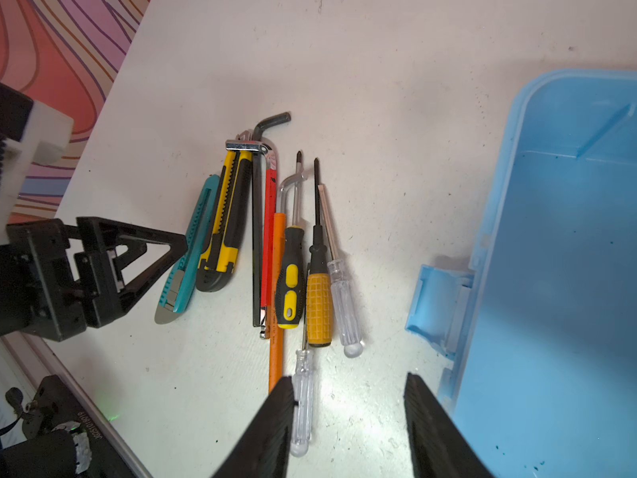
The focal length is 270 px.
the light-blue box @ (598, 289) approach depth from the jaw tips: 3 inches
the light-blue box @ (598, 289) offset left or right of the gripper: 7 inches right
